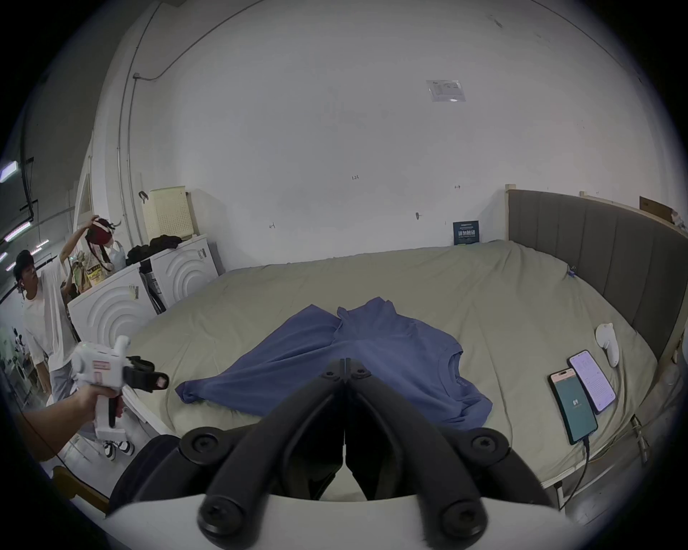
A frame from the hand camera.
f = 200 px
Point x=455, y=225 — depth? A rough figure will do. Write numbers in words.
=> One hundred twelve centimetres.
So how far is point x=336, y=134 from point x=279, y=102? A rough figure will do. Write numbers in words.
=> Fifty-one centimetres.
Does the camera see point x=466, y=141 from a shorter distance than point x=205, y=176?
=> Yes.
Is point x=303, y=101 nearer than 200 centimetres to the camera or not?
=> Yes.
